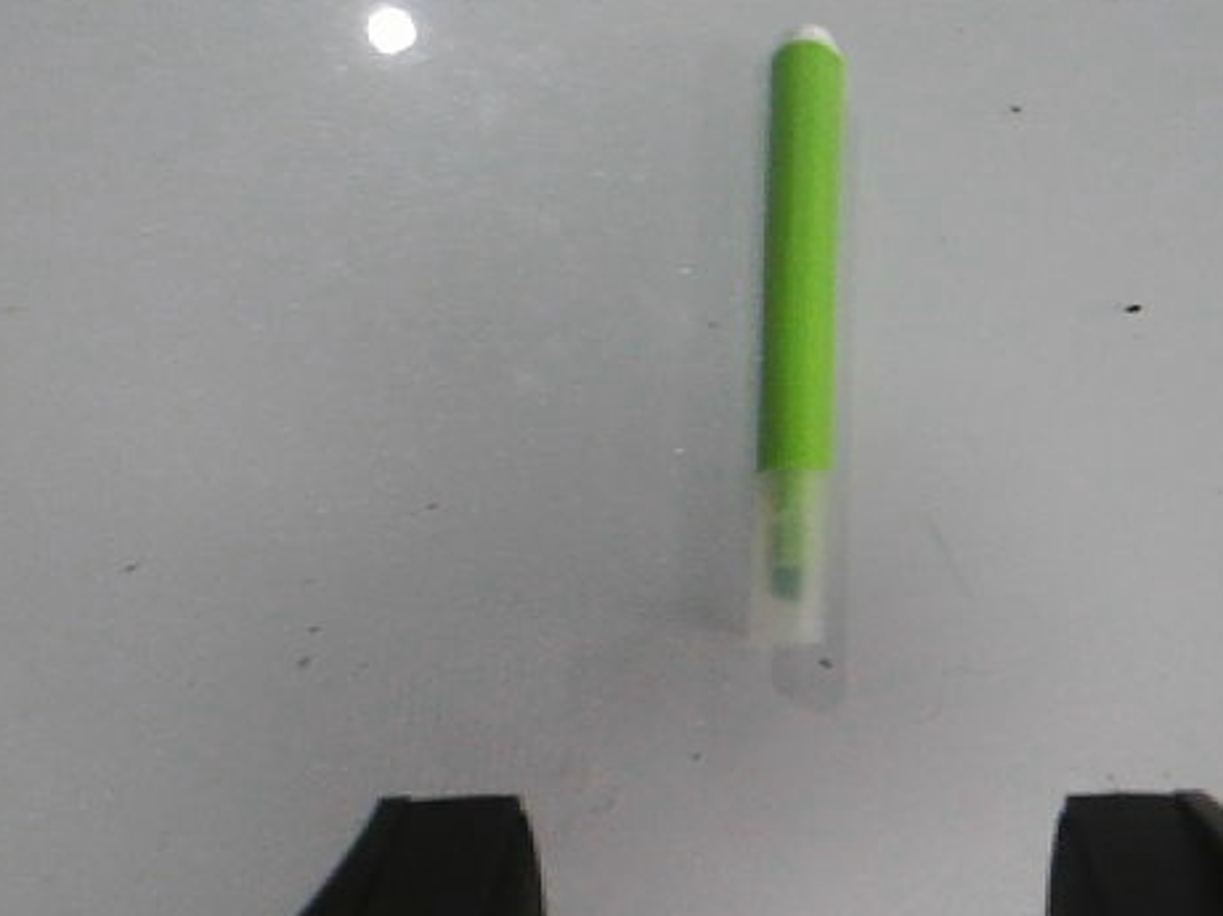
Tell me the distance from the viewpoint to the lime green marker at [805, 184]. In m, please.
0.284 m.

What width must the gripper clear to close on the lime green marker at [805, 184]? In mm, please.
15 mm.

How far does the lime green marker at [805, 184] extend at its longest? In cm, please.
13.8 cm.

